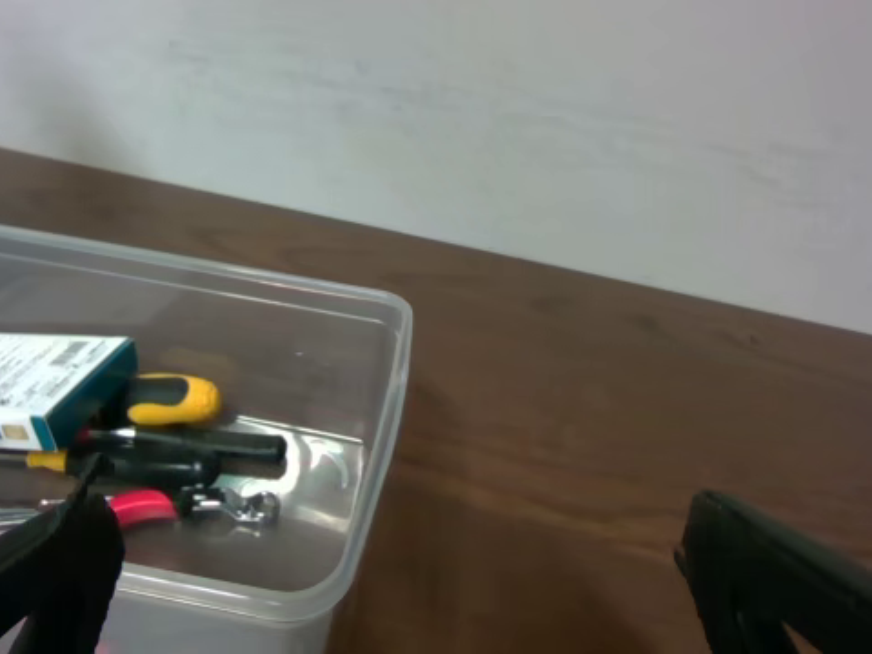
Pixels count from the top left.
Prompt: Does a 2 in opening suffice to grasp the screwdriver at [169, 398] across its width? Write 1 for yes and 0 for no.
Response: 1

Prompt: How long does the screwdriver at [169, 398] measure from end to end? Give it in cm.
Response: ~5.0 cm

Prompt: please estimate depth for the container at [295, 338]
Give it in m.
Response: ~0.328 m

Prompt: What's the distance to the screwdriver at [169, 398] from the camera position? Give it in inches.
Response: ~12.8 in

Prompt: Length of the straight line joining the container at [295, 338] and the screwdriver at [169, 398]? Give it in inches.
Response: ~3.0 in

